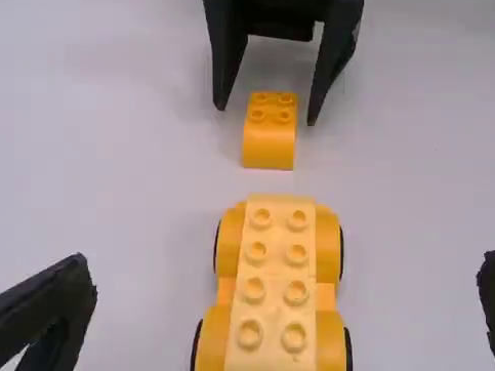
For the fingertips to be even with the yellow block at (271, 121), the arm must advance 153 millimeters.
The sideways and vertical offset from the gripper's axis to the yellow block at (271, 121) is 9 millimeters to the left and 31 millimeters down.
